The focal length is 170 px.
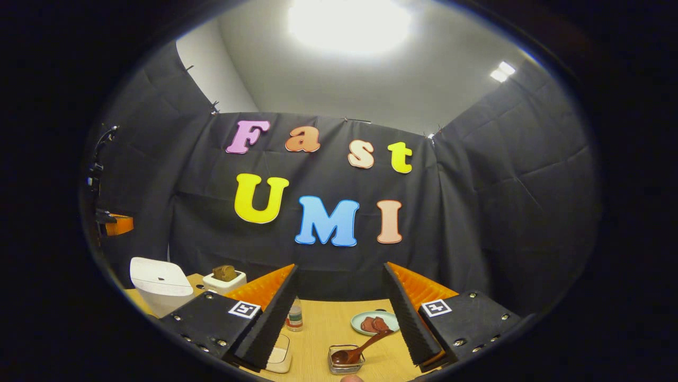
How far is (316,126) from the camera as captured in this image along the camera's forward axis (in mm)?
1167

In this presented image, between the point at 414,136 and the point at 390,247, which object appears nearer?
the point at 390,247

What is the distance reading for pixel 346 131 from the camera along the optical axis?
3.904ft

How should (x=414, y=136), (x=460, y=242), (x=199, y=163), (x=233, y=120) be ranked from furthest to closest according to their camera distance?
(x=414, y=136)
(x=233, y=120)
(x=199, y=163)
(x=460, y=242)

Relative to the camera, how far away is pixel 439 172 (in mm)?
1079

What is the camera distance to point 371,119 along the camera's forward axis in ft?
8.03

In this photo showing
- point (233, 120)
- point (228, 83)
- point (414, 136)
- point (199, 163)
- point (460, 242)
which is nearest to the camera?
point (460, 242)

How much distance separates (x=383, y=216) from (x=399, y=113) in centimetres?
206.2

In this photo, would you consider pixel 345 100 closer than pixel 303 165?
No

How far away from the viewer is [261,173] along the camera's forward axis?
97.3 centimetres

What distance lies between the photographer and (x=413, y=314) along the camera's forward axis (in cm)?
6.4

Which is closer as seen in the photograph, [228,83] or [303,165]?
[303,165]

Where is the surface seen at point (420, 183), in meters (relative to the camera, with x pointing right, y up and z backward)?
(0.542, 0.078, -1.067)

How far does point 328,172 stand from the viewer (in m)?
1.04

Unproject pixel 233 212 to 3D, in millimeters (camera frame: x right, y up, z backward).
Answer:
(-627, -123, -861)

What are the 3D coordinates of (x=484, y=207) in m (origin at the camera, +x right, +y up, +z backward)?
(0.788, -0.081, -0.678)

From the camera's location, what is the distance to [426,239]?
90.5cm

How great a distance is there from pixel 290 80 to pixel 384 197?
2.21m

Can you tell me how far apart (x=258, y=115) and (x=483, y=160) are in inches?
62.98

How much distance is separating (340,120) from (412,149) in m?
0.61

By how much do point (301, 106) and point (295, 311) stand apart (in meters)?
2.85

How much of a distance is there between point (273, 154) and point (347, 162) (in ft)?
1.59

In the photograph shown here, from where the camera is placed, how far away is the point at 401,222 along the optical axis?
978 mm
